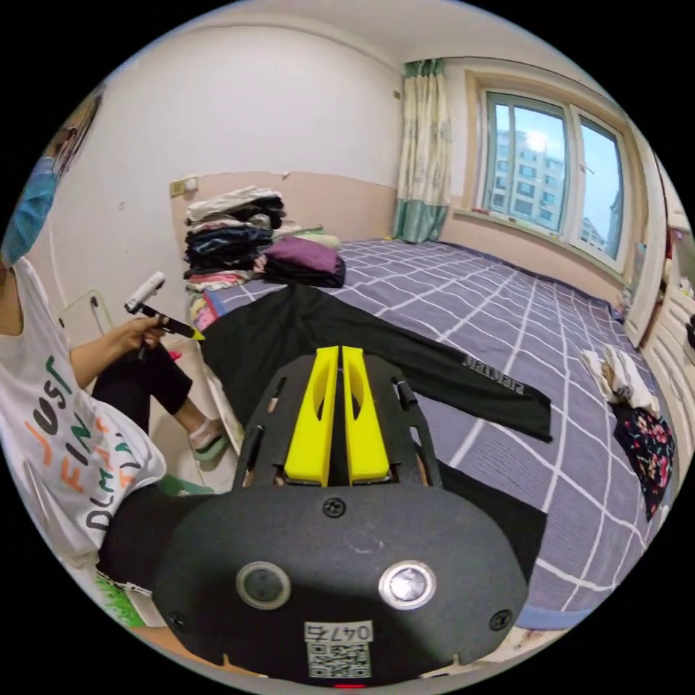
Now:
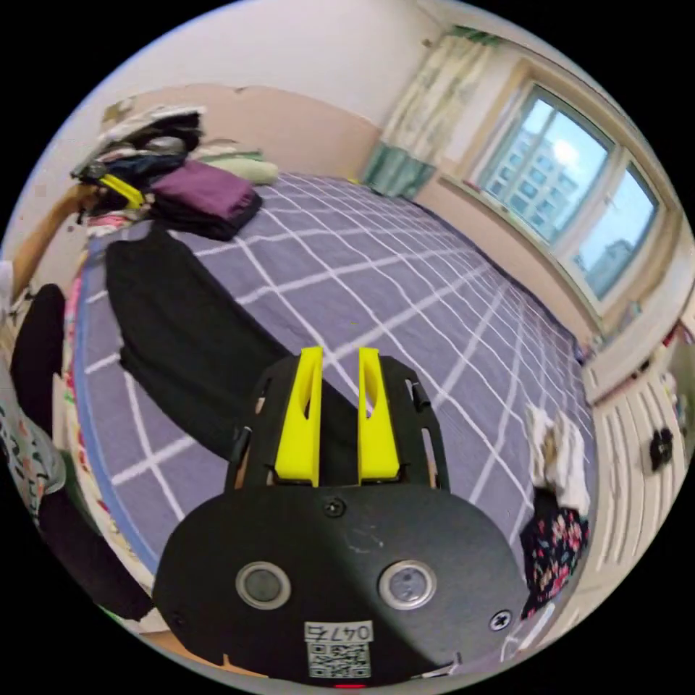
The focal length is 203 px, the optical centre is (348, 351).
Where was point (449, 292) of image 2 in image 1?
[495, 296]
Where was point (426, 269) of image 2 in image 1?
[473, 285]
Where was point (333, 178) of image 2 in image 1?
[371, 239]
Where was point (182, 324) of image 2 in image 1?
[345, 328]
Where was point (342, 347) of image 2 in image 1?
[447, 331]
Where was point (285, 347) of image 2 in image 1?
[415, 333]
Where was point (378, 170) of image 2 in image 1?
[404, 224]
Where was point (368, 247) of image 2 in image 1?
[428, 279]
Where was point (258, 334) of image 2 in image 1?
[397, 329]
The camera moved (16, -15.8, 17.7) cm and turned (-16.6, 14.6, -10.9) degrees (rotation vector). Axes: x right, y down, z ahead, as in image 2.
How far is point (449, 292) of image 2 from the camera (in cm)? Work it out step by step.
In image 1: (495, 296)
Lens distortion: too large to triangulate
Depth ~ 64.6 cm
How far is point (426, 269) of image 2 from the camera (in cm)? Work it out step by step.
In image 1: (473, 285)
Lens distortion: too large to triangulate
Depth ~ 66.5 cm
